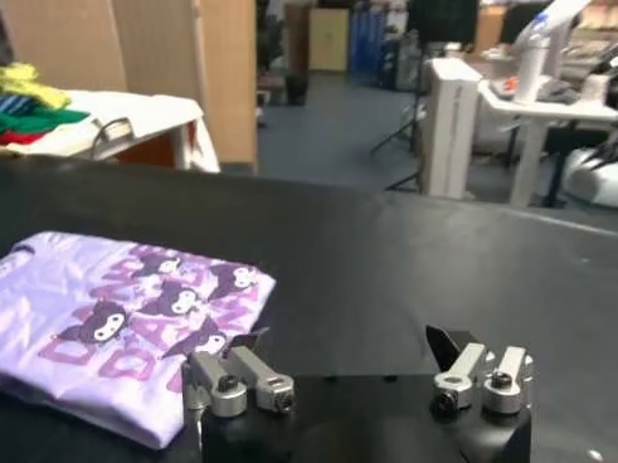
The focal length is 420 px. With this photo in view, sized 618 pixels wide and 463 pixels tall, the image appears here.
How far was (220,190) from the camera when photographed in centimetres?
66.2

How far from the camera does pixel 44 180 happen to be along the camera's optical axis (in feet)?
2.298

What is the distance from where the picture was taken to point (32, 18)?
2.128m

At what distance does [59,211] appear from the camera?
59.6cm

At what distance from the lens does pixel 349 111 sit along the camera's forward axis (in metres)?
4.677

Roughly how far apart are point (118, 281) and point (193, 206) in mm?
230

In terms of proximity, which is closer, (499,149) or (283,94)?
(499,149)

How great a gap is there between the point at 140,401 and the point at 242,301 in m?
0.123

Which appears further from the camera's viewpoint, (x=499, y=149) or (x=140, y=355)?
(x=499, y=149)

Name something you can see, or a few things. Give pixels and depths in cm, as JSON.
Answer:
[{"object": "shirt", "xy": [103, 326], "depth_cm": 34.1}]

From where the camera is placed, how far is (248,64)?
2.586 meters

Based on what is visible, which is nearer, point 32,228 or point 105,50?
point 32,228

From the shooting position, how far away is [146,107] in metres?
1.190

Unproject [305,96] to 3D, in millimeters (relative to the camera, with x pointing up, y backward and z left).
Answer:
(1678, -5178, 40)

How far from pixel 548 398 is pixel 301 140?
3547 millimetres

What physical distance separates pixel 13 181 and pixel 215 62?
2.020 metres

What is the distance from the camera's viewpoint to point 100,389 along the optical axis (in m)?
0.289

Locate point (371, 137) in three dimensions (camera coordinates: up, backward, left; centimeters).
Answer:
(86.0, -379.8, -58.3)
